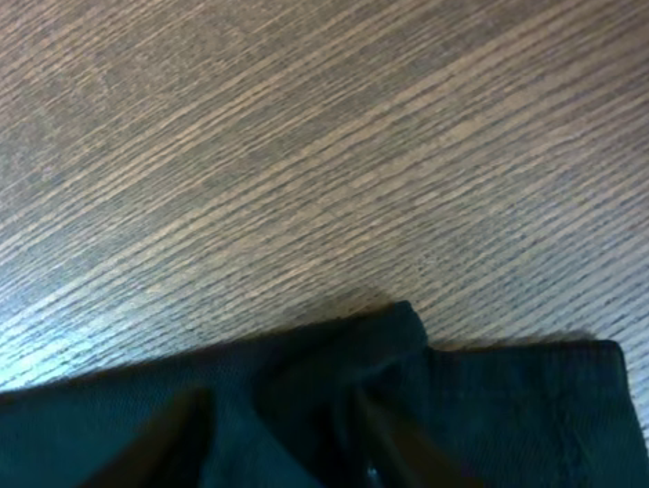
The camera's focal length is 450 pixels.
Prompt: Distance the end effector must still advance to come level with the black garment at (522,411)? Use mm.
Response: ~8 mm

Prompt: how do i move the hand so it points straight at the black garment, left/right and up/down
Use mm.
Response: right: 58 mm; down: 10 mm

